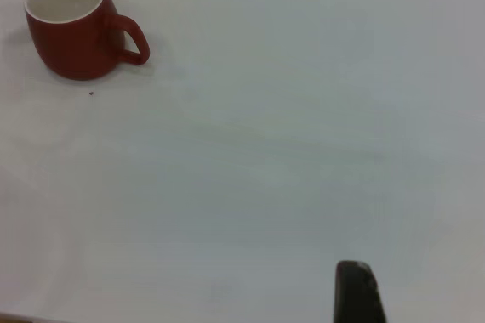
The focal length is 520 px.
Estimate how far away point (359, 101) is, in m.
0.58
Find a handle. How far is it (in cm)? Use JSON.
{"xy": [116, 21], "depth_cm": 53.7}
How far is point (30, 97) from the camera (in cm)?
57.5
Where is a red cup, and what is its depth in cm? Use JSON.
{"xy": [75, 23], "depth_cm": 50.8}
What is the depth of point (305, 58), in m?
0.61
